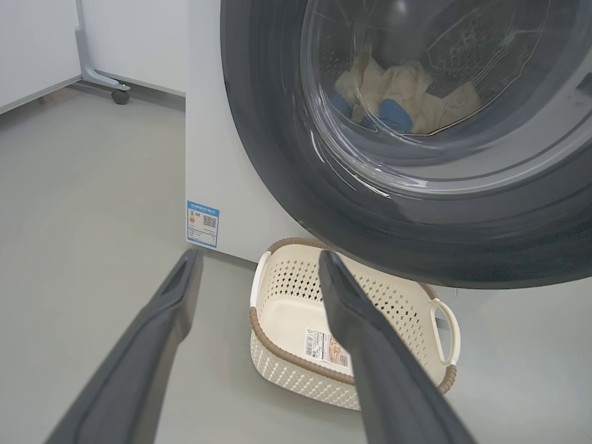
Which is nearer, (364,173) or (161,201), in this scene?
(364,173)

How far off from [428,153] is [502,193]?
10.4 centimetres

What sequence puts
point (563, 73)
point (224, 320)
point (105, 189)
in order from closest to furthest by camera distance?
1. point (563, 73)
2. point (224, 320)
3. point (105, 189)

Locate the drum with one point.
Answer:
[482,49]

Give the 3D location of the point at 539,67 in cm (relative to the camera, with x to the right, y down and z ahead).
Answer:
(29.2, -18.6, 38.0)

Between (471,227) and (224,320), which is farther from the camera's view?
(224,320)

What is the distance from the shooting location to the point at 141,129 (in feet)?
3.22

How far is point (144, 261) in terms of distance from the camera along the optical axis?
0.60 m

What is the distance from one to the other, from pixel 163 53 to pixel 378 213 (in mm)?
920

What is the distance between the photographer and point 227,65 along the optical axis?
36.6 centimetres

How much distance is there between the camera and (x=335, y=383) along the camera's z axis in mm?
395

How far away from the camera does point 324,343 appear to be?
565 mm

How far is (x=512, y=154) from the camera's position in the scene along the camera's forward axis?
0.43 meters

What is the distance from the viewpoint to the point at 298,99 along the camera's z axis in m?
0.40

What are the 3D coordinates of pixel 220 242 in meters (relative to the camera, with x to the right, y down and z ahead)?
(-0.159, 0.044, 0.619)

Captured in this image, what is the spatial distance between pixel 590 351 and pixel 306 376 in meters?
0.73

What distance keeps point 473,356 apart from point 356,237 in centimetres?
39.9

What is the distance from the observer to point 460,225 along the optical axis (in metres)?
0.44
